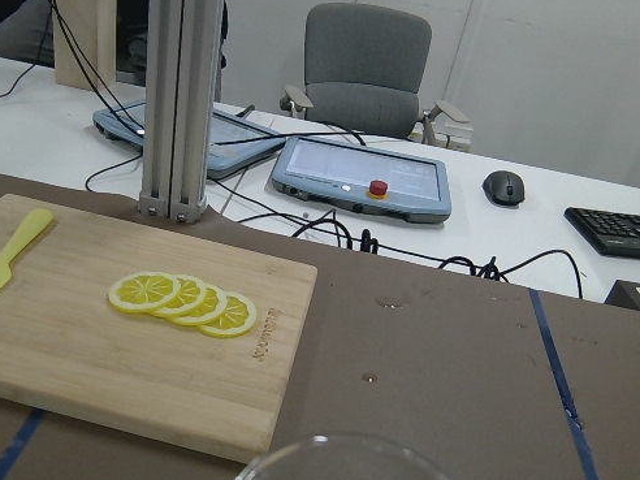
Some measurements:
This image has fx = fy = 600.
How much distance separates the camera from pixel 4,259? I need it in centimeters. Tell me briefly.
About 50.2 centimeters from the camera.
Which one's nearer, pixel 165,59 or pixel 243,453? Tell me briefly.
Pixel 243,453 is nearer the lens.
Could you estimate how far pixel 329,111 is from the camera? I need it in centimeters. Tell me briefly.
Looks like 200.9 centimeters.
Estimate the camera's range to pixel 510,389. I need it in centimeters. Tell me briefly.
Depth: 51.7 centimeters.
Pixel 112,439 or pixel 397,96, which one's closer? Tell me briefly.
Pixel 112,439.
